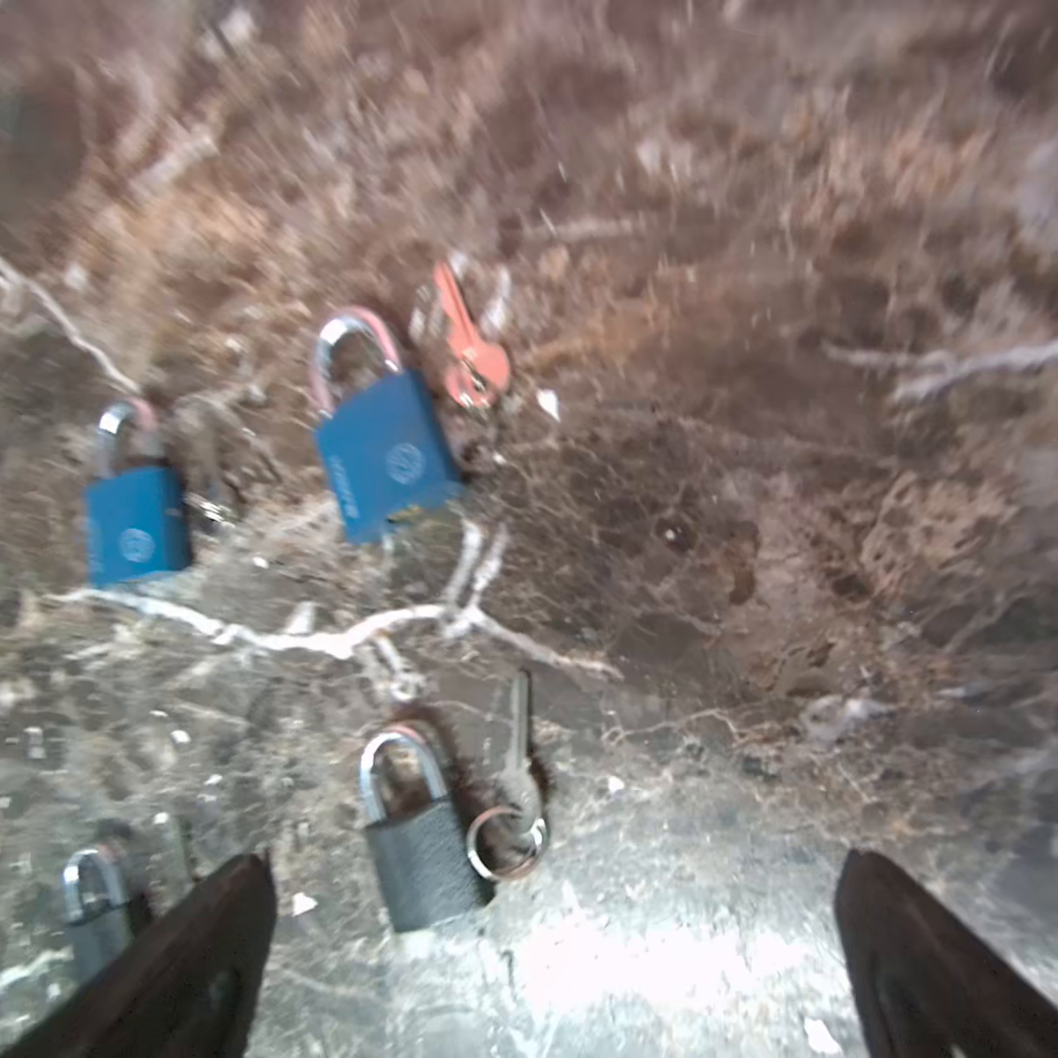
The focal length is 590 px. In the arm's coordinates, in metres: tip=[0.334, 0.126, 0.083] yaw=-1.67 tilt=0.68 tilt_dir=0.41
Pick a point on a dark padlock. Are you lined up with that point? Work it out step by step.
Dark padlock: pixel (423, 852)
Spot straight below the gripper: (635, 785)
Gap right in the picture ≈ -0.056 m
Gap up in the picture ≈ -0.018 m
Picture right, in the arm's axes = (cos(yaw), sin(yaw)) = (cos(-1.67), sin(-1.67)) = (-0.099, -0.995)
Picture up, in the arm's axes = (-sin(yaw), cos(yaw)) = (0.995, -0.099)
Move = gap right * picture right + gap up * picture up = -0.056 * (-0.099, -0.995) + (-0.018) * (0.995, -0.099) = (-0.012, 0.058) m
Target = tip + move = (0.334, 0.126) + (-0.012, 0.058) = (0.322, 0.184) m
Length of the move = sqrt((-0.012)^2 + 0.058^2) = 0.059 m
Lined up (within 0.02 m)? 0.059 >= 0.02, so no
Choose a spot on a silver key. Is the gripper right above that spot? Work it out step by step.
Silver key: pixel (517, 733)
Spot straight below the gripper: (635, 785)
Gap right in the picture ≈ -0.031 m
Gap up in the picture ≈ 0.011 m
Picture right, in the arm's axes = (cos(yaw), sin(yaw)) = (cos(-1.67), sin(-1.67)) = (-0.099, -0.995)
Picture up, in the arm's axes = (-sin(yaw), cos(yaw)) = (0.995, -0.099)
Move = gap right * picture right + gap up * picture up = -0.031 * (-0.099, -0.995) + 0.011 * (0.995, -0.099) = (0.014, 0.030) m
Target = tip + move = (0.334, 0.126) + (0.014, 0.030) = (0.348, 0.156) m
Length of the move = sqrt(0.014^2 + 0.030^2) = 0.033 m
Lined up (within 0.02 m)? 0.033 >= 0.02, so no
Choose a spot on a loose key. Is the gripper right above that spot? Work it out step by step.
Loose key: pixel (469, 338)
Spot straight below the gripper: (635, 785)
Gap right in the picture ≈ -0.044 m
Gap up in the picture ≈ 0.115 m
Picture right, in the arm's axes = (cos(yaw), sin(yaw)) = (cos(-1.67), sin(-1.67)) = (-0.099, -0.995)
Picture up, in the arm's axes = (-sin(yaw), cos(yaw)) = (0.995, -0.099)
Move = gap right * picture right + gap up * picture up = -0.044 * (-0.099, -0.995) + 0.115 * (0.995, -0.099) = (0.119, 0.032) m
Target = tip + move = (0.334, 0.126) + (0.119, 0.032) = (0.453, 0.158) m
Length of the move = sqrt(0.119^2 + 0.032^2) = 0.123 m
Lined up (within 0.02 m)? 0.123 >= 0.02, so no
